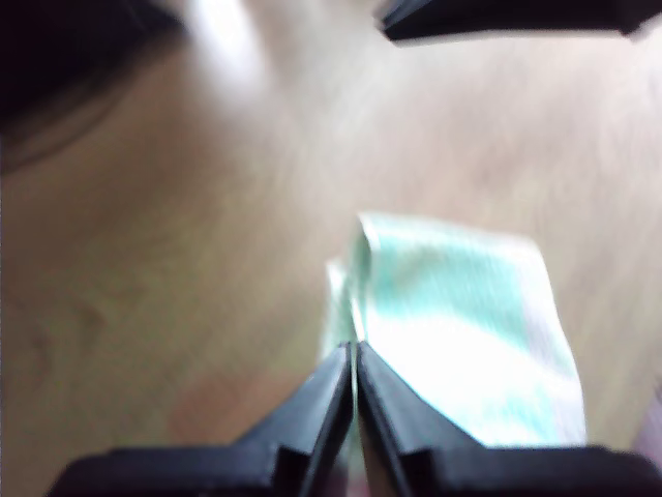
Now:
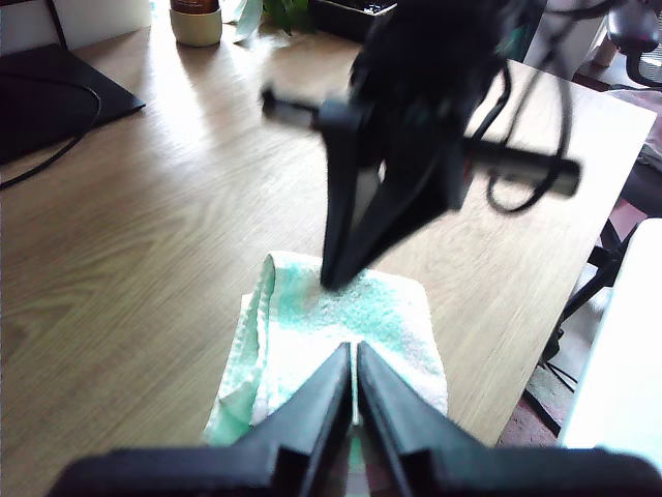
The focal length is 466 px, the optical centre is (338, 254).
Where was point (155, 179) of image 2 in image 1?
[217, 130]
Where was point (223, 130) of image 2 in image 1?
[285, 62]
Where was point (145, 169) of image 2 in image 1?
[204, 118]
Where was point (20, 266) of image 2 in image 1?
[87, 244]
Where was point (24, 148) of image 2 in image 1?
[71, 102]
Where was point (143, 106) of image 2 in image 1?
[192, 37]
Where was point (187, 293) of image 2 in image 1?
[269, 268]
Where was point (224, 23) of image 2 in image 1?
out of view
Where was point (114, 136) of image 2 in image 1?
[165, 78]
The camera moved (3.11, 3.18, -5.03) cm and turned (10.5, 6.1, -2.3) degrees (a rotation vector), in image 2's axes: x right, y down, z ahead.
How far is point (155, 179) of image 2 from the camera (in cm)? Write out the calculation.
In image 1: (217, 130)
Lens distortion: small
Without the rotation = (217, 130) rotated by (-10.5, -6.1, 2.3) degrees = (171, 210)
Parallax in y = 210 − 179 = 31 px
Pixels from centre = 210 − 254 = -44 px
Depth = (focal length × move down − pixels from centre × move ahead) ÷ parallax = (466 × 3.18 − (-44) × (-5.03)) ÷ 31 = (1481.88 − 221.32) ÷ 31 = 1260.56 ÷ 31 = 40.7 cm
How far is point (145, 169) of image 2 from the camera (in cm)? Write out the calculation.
In image 1: (204, 118)
Lens distortion: small
Without the rotation = (204, 118) rotated by (-10.5, -6.1, 2.3) degrees = (158, 198)
Parallax in y = 198 − 169 = 29 px
Pixels from centre = 198 − 254 = -56 px
Depth = (focal length × move down − pixels from centre × move ahead) ÷ parallax = (466 × 3.18 − (-56) × (-5.03)) ÷ 29 = (1481.88 − 281.68) ÷ 29 = 1200.2 ÷ 29 = 41.4 cm
